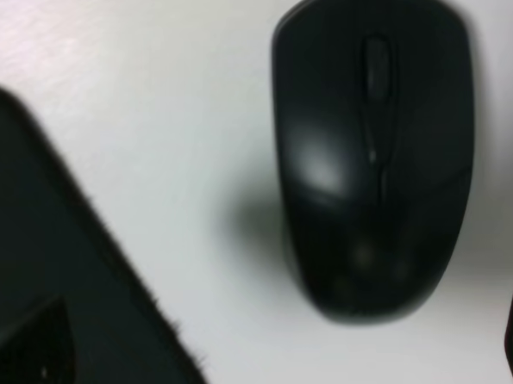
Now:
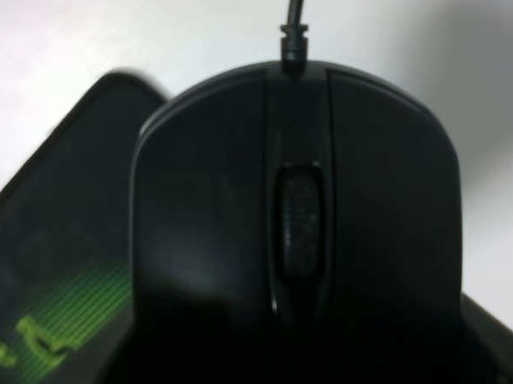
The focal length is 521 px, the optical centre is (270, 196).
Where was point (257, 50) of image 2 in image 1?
[180, 111]
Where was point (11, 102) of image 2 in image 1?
out of view
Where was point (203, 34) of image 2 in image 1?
[110, 71]
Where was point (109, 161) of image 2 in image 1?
out of view
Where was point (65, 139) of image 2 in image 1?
out of view
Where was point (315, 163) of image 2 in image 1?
moved
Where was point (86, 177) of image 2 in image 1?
out of view
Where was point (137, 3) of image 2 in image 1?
[24, 2]
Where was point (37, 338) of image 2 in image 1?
out of view
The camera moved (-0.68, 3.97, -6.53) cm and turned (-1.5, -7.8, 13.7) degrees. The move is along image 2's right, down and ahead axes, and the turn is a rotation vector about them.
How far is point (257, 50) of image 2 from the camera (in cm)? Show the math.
Match in image 1: (180, 111)
Lens distortion: small
Without the rotation = (180, 111) rotated by (1.5, 7.8, -13.7) degrees = (232, 114)
Disparity in y = 114 − 50 = 64 px
Pixels from centre = 114 − 196 = -82 px
Depth = (focal length × move down − pixels from centre × move ahead) / disparity = (521 × 3.97 − (-82) × (-6.53)) / 64 = (2068.37 − 535.46) / 64 = 1532.91 / 64 = 24.0 cm
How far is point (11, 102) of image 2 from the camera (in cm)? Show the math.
Match in image 1: out of view, so can't triangulate
Depth ≈ 25.7 cm
